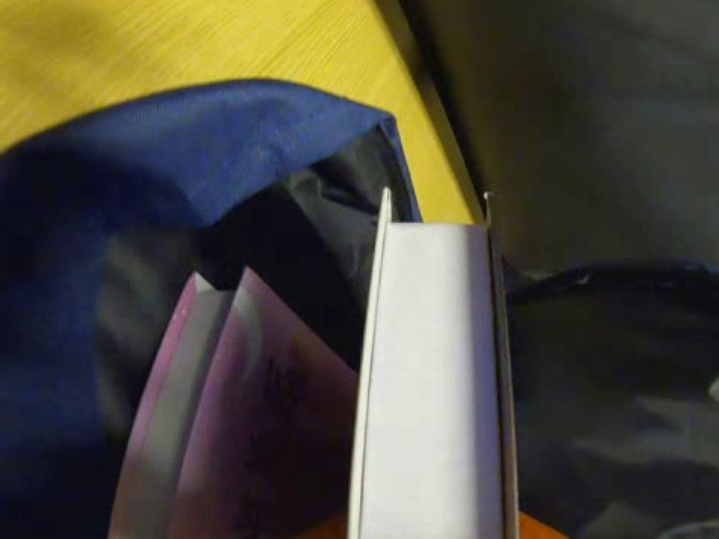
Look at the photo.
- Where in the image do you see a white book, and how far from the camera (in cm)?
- [431, 475], 10.1 cm
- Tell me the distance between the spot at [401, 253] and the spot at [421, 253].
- 0.6 cm
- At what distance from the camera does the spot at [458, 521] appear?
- 9.2 cm
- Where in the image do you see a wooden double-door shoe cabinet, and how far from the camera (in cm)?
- no wooden double-door shoe cabinet in this image
